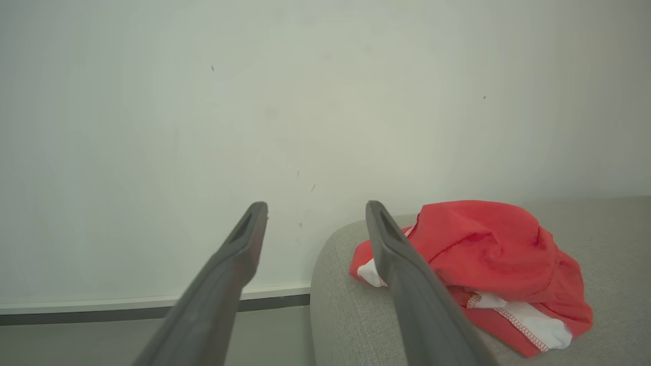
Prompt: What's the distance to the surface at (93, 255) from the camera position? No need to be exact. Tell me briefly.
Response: It's 0.54 m away.

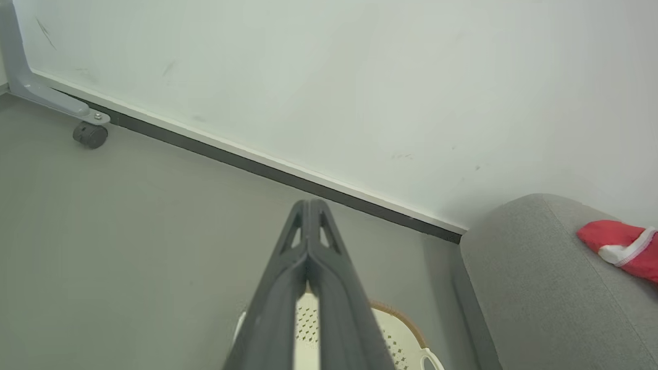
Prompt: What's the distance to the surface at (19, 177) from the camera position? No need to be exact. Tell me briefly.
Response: It's 0.49 m away.

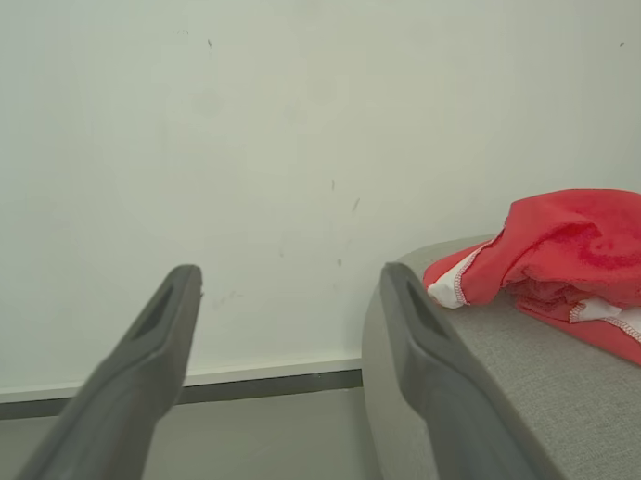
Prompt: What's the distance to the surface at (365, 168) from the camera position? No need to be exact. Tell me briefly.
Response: It's 0.67 m away.

